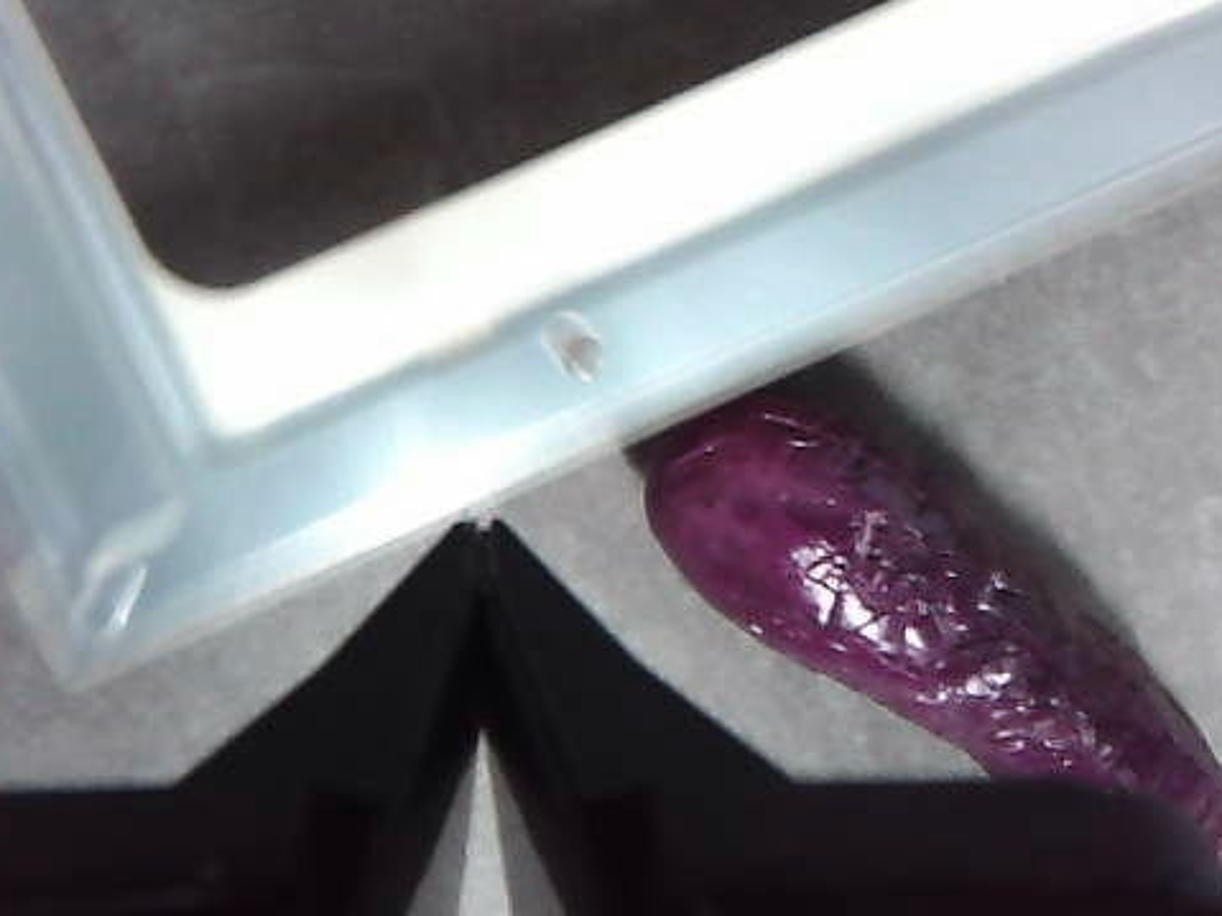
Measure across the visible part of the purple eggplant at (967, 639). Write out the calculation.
Real size ~ 3.6 cm
Endpoints: (916, 721), (1022, 552)
Size in pixels = sqrt((1022 - 916)**2 + (721 - 552)**2) = 199 px
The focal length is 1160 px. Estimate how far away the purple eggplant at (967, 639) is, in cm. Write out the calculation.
Depth = focal length * real size / size in pixels = 1160 * 3.6 / 199 = 21.0 cm
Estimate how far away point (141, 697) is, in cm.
22.5
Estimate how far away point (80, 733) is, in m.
0.225
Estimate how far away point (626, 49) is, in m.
0.210
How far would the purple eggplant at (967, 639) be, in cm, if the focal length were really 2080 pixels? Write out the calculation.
Depth = focal length * real size / size in pixels = 2080 * 3.6 / 199 = 37.6 cm
